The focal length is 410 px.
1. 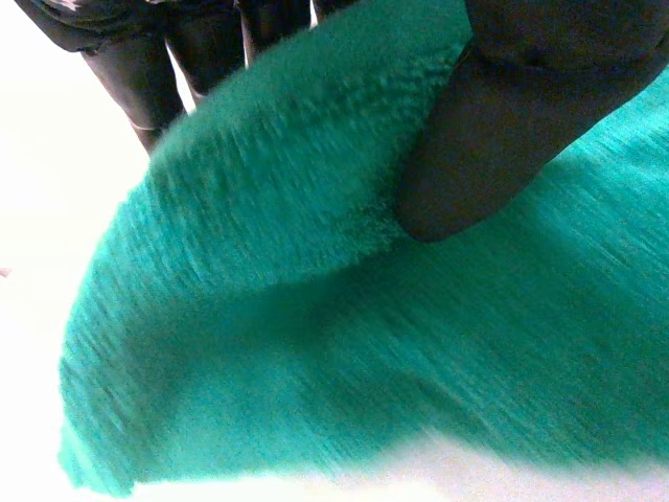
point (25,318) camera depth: 43.3 centimeters.
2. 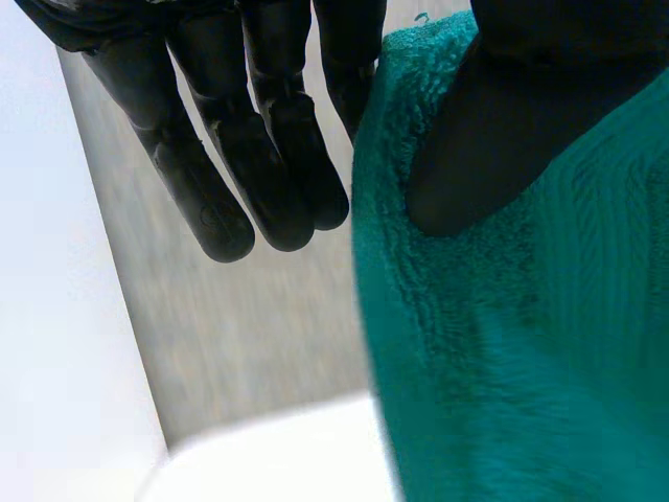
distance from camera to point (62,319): 48.7 centimeters.
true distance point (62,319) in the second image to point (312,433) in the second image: 36.6 centimeters.
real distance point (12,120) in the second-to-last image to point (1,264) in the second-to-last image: 21.2 centimeters.
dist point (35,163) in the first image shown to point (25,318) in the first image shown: 25.1 centimeters.
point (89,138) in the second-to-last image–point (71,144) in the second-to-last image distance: 2.5 centimeters.
